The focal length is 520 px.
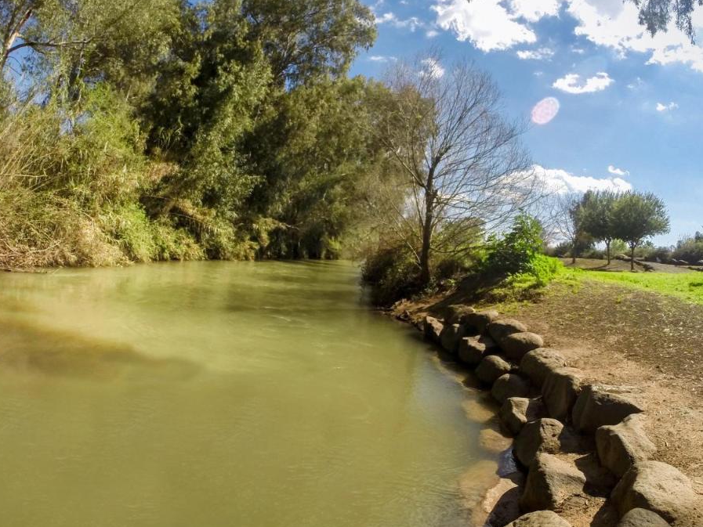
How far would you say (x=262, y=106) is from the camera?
76.4 ft

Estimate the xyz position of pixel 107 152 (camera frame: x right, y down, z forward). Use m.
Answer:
(-6.74, -3.10, 14.60)

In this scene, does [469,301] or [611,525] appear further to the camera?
[469,301]

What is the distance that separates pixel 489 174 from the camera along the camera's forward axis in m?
11.7

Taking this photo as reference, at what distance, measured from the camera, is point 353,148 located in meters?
27.2

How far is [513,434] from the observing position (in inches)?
191

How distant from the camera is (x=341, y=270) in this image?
24779 millimetres

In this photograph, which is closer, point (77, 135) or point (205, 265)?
point (77, 135)

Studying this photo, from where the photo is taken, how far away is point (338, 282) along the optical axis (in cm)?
1851

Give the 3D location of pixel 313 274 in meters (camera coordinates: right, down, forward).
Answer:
(-1.50, 0.42, 20.62)

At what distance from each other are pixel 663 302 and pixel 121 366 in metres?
7.69

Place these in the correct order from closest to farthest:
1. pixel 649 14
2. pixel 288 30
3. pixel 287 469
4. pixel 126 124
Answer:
pixel 287 469, pixel 649 14, pixel 126 124, pixel 288 30

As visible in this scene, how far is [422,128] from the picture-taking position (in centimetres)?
1187

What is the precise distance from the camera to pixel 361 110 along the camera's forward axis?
2241 cm

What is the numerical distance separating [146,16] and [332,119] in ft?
37.5

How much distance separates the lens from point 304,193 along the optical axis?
26865mm

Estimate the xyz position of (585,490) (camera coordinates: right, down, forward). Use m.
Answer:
(1.52, 1.48, 3.35)

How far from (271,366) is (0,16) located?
42.9ft

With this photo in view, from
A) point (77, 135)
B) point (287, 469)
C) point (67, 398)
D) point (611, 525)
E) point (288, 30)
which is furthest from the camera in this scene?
point (288, 30)

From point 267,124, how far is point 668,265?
22.1 meters

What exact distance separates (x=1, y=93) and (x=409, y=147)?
28.4 ft

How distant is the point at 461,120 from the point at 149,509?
10515 mm
